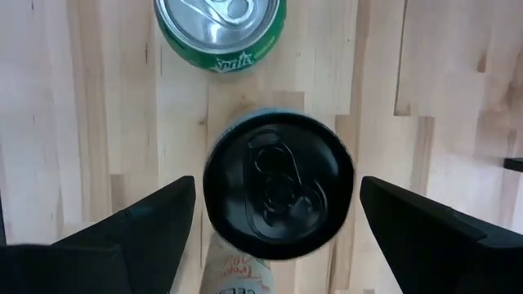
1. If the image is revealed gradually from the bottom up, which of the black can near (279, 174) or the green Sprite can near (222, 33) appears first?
the black can
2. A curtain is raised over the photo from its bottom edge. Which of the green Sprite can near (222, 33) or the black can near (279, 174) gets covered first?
the black can
